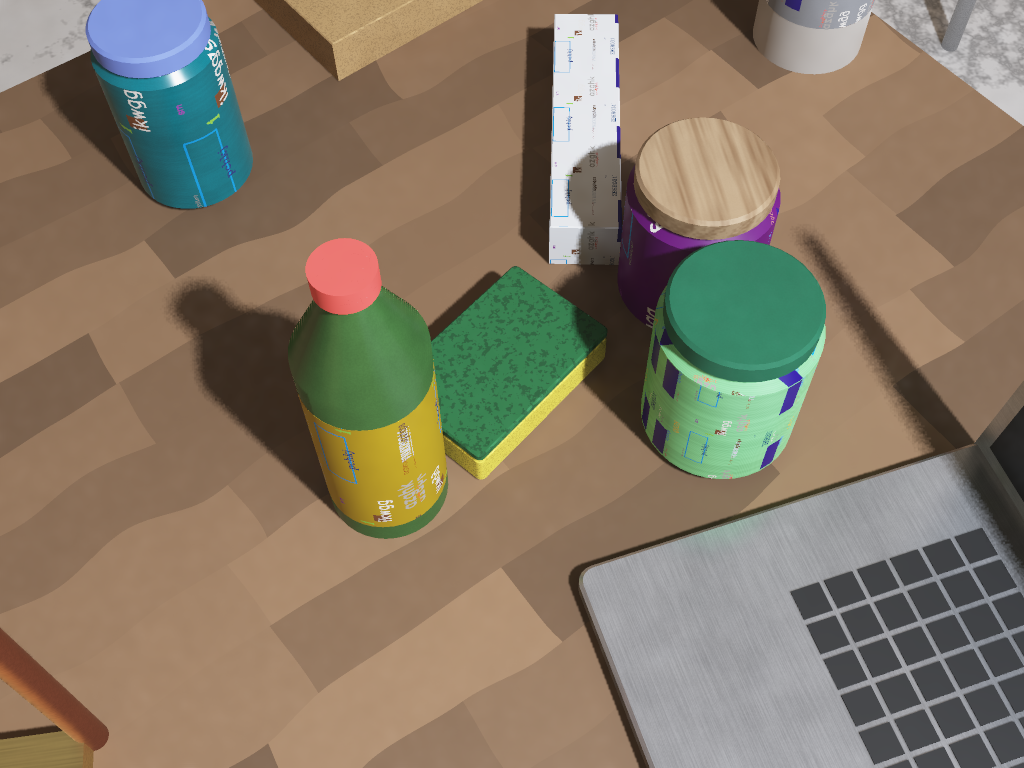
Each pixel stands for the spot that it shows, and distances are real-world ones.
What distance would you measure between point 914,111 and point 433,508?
1.427 feet

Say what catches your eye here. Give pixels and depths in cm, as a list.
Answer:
- box (585,141): 74.3 cm

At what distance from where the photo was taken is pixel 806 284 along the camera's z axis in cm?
58.7

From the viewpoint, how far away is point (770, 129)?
0.796 m

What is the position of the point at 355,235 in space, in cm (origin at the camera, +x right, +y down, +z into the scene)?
(-9.9, -9.4, 75.2)

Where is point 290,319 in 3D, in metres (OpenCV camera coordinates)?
(-0.134, -0.039, 0.719)

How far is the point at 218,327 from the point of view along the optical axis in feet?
2.349

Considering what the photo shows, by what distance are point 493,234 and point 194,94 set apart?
19.8 cm

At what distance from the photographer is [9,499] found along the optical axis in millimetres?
657

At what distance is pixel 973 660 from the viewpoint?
23.19 inches

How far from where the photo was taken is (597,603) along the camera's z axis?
608 mm

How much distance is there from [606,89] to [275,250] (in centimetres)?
23.6

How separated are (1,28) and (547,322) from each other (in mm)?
1789

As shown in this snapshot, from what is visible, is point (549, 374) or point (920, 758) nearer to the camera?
point (920, 758)

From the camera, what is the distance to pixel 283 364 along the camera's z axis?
2.302 ft

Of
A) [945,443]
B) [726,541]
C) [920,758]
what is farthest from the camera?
[945,443]

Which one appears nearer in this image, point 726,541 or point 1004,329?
point 726,541

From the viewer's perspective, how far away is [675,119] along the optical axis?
2.630 feet
